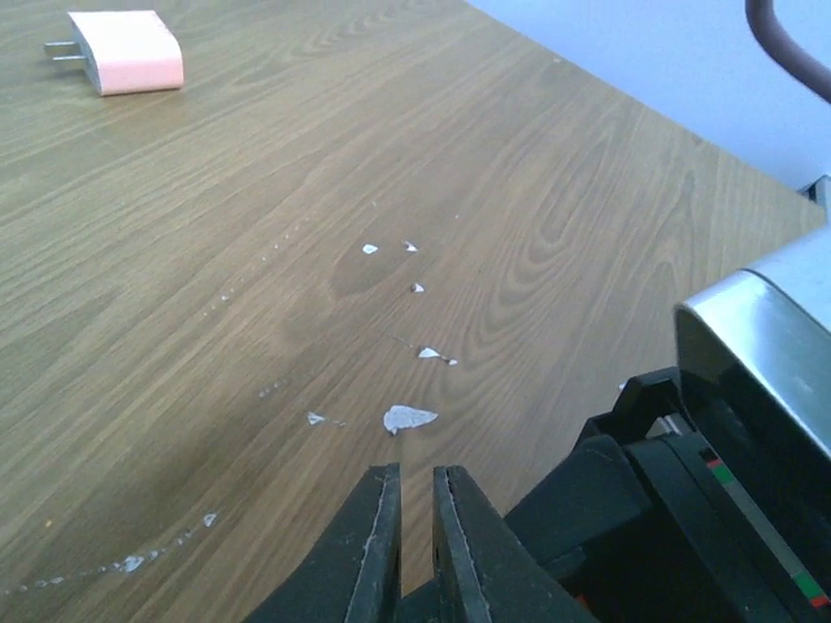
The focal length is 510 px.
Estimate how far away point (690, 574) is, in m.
0.10
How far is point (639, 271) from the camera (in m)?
0.31
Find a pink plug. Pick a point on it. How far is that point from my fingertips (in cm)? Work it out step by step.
Where the fingertips would meet: pixel (417, 499), depth ≈ 9.5 cm
Pink plug: pixel (126, 53), depth ≈ 25.3 cm
Ahead = object depth - fingertip depth = 25.3 - 9.5 = 15.8 cm
Right of the fingertips ≈ -14.5 cm
Down from the fingertips ≈ -16.6 cm
Distance = sqrt(ahead^2 + right^2 + down^2) = sqrt(15.8^2 + (-14.5)^2 + (-16.6)^2) = 27.1 cm
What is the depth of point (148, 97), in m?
0.27
